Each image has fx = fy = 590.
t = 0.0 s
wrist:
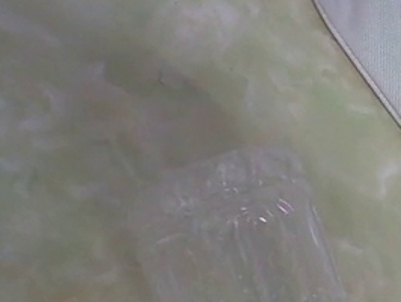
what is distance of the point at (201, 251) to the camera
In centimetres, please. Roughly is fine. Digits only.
17
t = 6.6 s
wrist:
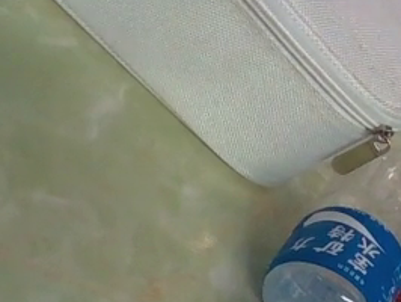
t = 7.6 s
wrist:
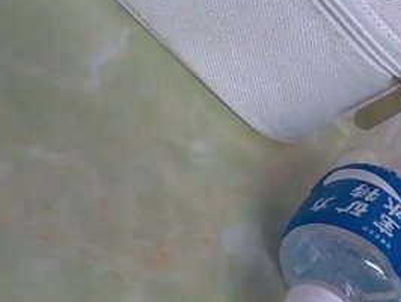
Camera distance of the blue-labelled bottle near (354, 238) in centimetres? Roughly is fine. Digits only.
24
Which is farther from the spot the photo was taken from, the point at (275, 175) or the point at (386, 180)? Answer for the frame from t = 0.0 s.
point at (386, 180)
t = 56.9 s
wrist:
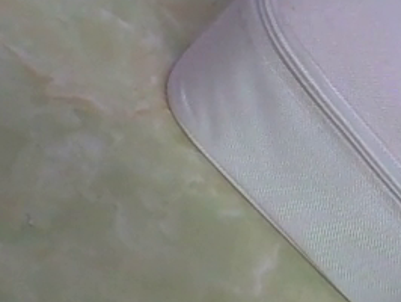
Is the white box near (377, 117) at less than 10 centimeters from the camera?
No.
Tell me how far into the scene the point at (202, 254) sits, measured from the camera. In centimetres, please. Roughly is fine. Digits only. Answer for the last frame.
31
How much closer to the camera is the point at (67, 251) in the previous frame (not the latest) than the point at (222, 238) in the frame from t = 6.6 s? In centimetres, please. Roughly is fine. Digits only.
8
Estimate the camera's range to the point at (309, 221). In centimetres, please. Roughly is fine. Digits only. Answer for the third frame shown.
25
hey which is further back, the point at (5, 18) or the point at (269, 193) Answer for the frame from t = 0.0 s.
point at (5, 18)
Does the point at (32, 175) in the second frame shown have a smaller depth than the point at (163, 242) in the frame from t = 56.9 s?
Yes.
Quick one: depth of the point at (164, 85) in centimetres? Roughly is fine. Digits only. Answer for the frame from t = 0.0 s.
25
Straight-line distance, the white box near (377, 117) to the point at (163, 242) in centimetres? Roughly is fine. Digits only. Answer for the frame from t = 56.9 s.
13
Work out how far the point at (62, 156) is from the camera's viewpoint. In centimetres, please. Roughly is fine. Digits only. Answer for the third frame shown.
24
